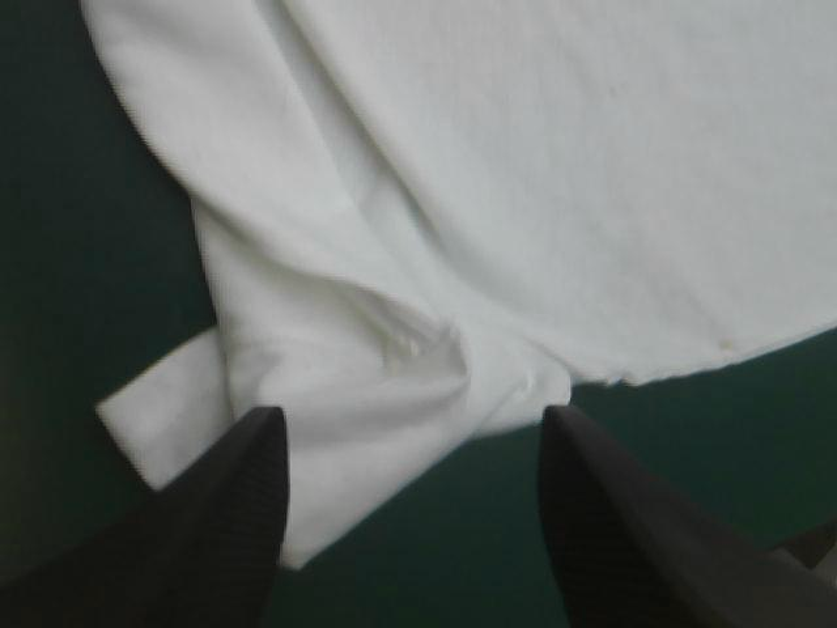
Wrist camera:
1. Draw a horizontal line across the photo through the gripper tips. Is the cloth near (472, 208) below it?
No.
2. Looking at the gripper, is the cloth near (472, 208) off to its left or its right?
Should be right.
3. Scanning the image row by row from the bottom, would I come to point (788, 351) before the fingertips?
No.
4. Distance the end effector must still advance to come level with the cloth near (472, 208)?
It's 15.3 centimetres.
